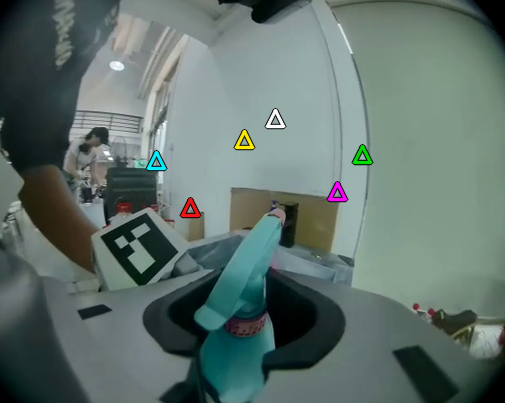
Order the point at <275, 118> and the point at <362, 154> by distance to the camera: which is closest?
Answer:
the point at <362, 154>
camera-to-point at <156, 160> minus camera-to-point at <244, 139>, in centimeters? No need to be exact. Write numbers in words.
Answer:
two hundred forty-four centimetres
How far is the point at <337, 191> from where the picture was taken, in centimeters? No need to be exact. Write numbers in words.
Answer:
forty-eight centimetres
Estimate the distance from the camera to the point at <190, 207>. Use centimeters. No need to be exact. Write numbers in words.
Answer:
one hundred twenty-eight centimetres
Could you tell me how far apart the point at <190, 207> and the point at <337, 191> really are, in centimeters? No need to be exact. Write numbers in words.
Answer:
one hundred twenty-five centimetres
